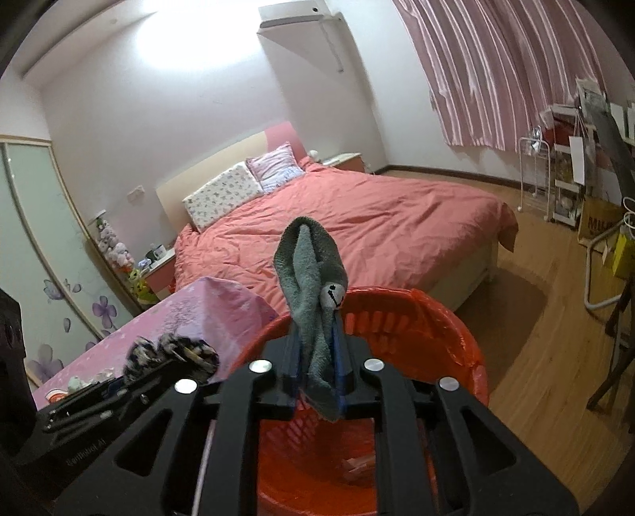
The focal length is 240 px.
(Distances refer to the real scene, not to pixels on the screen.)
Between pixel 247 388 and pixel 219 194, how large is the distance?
209.4cm

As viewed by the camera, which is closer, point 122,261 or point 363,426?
point 363,426

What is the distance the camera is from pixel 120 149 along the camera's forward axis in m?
1.540

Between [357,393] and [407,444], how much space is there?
0.078 ft

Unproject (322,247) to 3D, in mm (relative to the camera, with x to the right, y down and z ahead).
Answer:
(3, -5, 124)

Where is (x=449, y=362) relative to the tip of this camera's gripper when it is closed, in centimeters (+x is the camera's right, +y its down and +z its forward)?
(12.5, 6.2, 6.5)

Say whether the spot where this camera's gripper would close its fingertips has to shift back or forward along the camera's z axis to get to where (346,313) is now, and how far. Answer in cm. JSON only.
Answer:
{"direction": "forward", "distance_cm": 18.3}

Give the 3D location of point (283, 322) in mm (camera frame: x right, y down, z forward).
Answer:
(-43, 81, 300)

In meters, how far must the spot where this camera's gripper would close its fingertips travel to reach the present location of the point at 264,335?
0.182

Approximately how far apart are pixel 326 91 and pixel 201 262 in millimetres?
2179

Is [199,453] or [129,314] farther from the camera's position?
[129,314]

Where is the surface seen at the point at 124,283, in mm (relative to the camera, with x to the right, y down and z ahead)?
(-1890, 251, 1843)

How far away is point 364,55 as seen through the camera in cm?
202.7

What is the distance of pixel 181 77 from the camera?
5.147ft

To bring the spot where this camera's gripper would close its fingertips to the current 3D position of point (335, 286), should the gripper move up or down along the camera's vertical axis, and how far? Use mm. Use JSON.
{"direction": "up", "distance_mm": 24}

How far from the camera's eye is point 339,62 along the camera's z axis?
213.9 cm

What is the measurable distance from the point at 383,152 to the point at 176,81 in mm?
2464

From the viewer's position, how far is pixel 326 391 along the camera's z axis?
0.084m

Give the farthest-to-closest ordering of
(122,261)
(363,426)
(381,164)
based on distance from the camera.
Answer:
(381,164) → (122,261) → (363,426)

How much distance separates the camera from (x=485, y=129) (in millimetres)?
1455

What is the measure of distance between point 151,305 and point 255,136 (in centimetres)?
190.4

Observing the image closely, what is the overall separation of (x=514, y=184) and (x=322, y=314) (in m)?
2.281

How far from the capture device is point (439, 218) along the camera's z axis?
78.1cm

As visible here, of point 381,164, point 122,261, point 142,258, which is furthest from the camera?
point 381,164

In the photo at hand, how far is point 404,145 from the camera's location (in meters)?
2.448

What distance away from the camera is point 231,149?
199.0 centimetres

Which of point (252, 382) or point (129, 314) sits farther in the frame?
point (129, 314)
